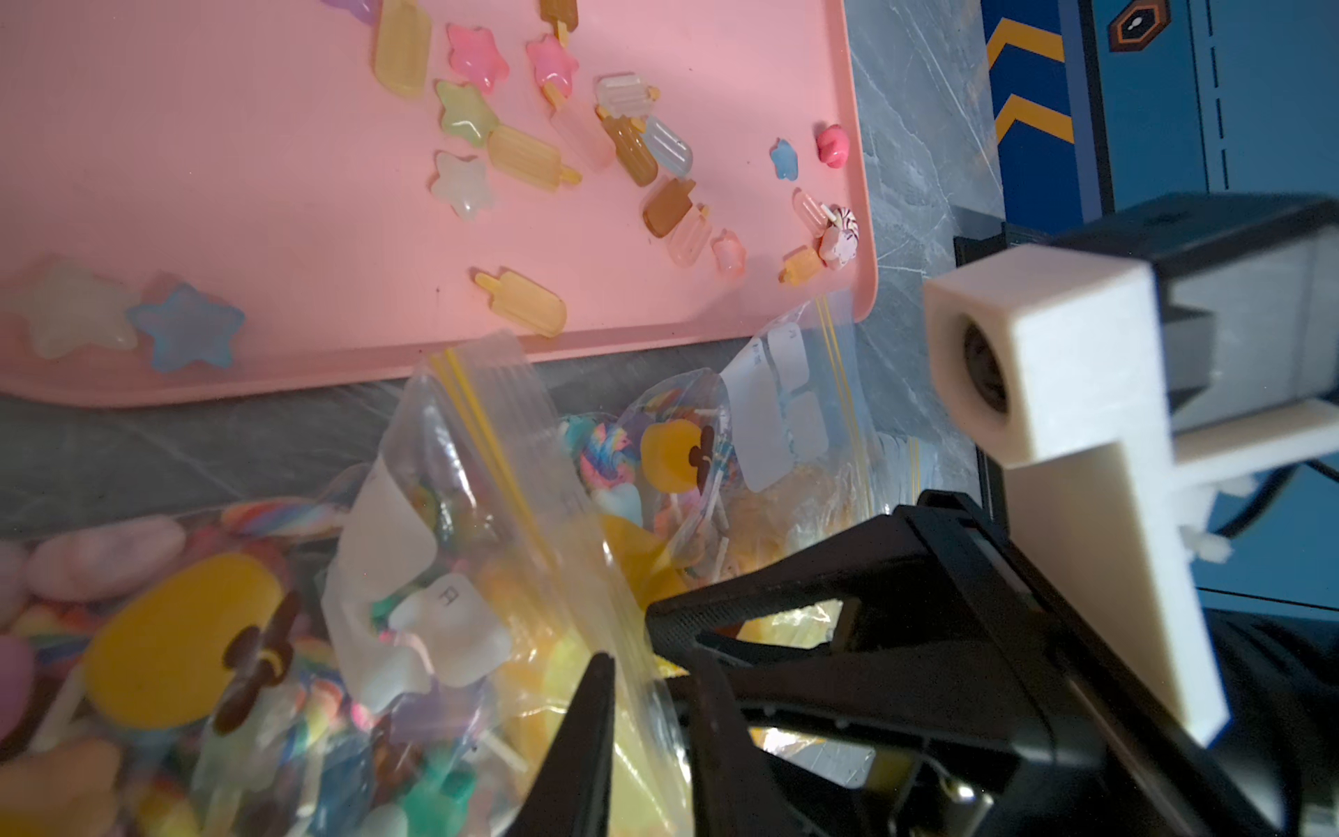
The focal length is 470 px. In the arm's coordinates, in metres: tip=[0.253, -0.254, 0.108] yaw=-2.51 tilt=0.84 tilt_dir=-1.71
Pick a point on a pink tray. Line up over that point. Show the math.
Pink tray: pixel (211, 152)
Where the gripper would land: (499, 584)
Offset right in the image ≈ -0.083 m
Offset up in the image ≈ 0.119 m
Image right, in the arm's axes = (cos(yaw), sin(yaw)) = (cos(-2.51), sin(-2.51)) = (-0.807, -0.590)
Image up, in the arm's axes = (-sin(yaw), cos(yaw)) = (0.590, -0.807)
Move = offset right × image right + offset up × image up = -0.083 × (-0.807, -0.590) + 0.119 × (0.590, -0.807) = (0.137, -0.047) m
Target = tip + move = (0.253, -0.254) + (0.137, -0.047) = (0.390, -0.301) m
Distance to move = √(0.137² + (-0.047)²) = 0.145 m
Lined up before moving (within 0.02 m)? 0.145 ≥ 0.02, so no
